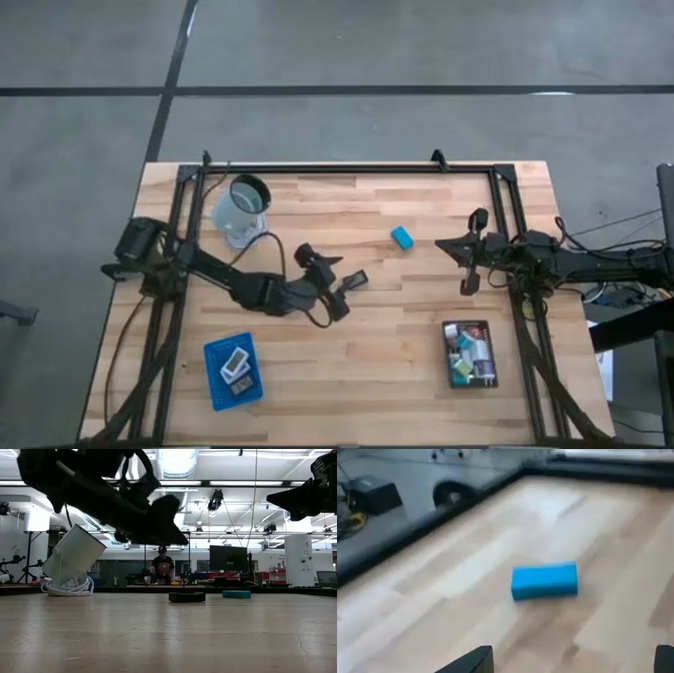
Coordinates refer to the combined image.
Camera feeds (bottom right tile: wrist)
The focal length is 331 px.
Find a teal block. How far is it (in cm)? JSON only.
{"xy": [545, 581], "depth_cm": 30.6}
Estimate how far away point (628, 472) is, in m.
0.499
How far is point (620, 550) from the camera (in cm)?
36.0
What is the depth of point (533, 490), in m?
0.531
